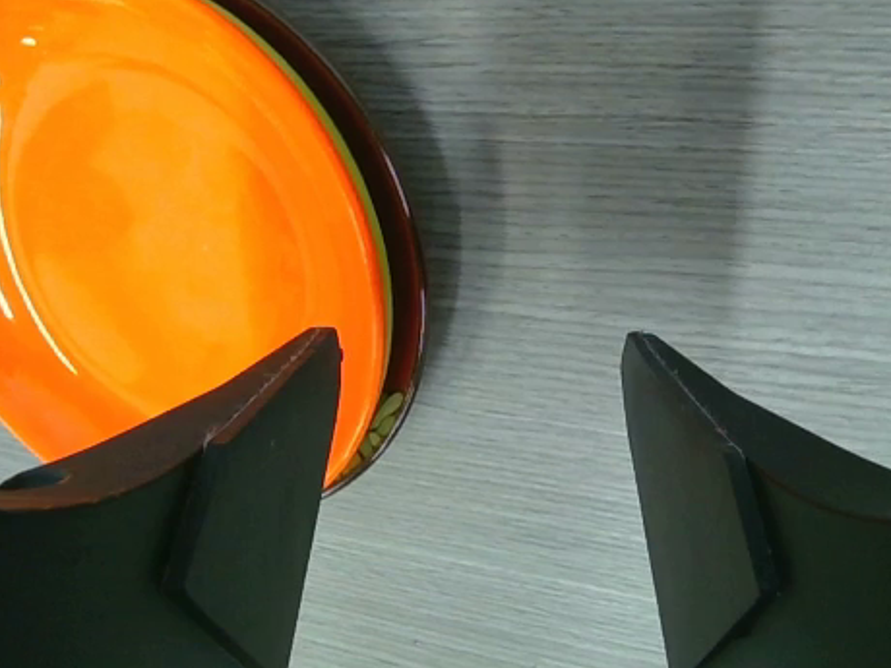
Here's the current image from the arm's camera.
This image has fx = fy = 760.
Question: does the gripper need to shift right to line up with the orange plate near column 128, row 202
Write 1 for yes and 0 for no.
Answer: 0

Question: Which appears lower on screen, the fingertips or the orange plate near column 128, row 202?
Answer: the fingertips

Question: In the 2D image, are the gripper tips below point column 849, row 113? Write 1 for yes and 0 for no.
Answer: 1

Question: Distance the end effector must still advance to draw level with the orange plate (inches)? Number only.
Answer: 2.3

